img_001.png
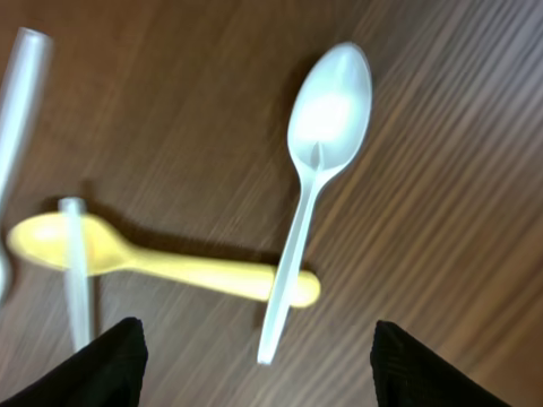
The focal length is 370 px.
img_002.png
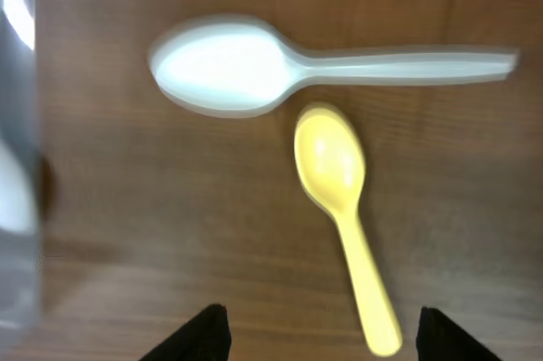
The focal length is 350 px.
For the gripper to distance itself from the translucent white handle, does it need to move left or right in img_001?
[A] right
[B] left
A
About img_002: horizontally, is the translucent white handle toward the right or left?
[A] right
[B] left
A
